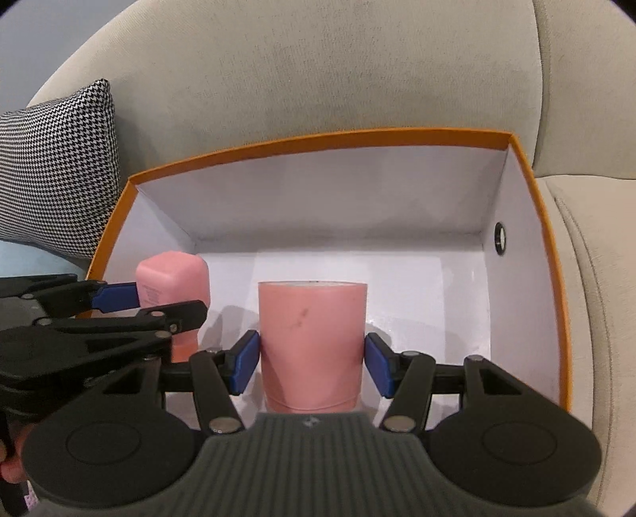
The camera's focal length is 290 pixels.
I'd like the distance from the camera to the metal-ringed eyelet.
0.18 meters.
Where in the image do you see a pink cylinder, and how far from the camera (in metres)?
x=312, y=342, 0.11 meters
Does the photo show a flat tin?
No.
Is a sofa visible?
Yes.
Report the depth value at point x=472, y=121.
0.23 meters.
